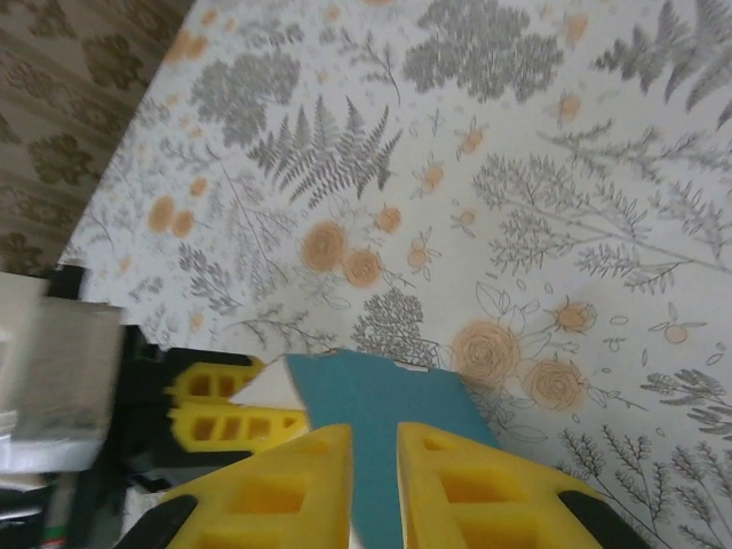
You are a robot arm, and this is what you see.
[request] Could you work out the distance between the spot at x=310, y=88 and the spot at x=204, y=470 in cm?
[reply] 32.9 cm
[request] What's the depth to the spot at x=310, y=88 in cm?
[reply] 39.7 cm
[request] Which sits further from the lens, the spot at x=126, y=177 or the spot at x=435, y=21?
[reply] the spot at x=126, y=177
[request] What's the range from the camera to the spot at x=204, y=470 in cm?
[reply] 17.6 cm
